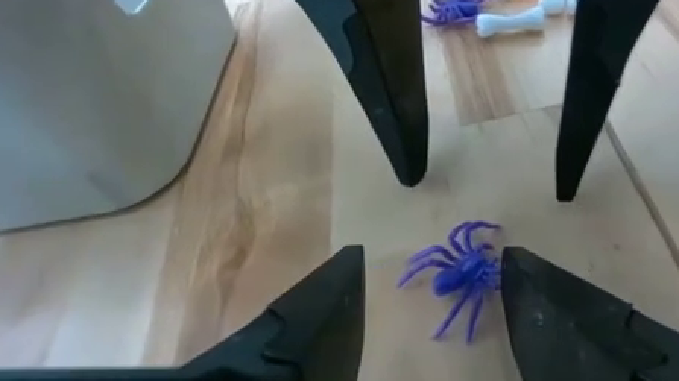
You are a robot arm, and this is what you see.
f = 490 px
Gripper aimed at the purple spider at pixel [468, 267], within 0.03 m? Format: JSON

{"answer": true}

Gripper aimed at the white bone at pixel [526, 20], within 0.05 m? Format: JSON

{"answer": false}

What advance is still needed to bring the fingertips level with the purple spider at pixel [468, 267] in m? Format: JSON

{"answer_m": 0.014}

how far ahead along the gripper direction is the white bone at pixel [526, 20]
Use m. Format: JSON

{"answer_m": 0.097}

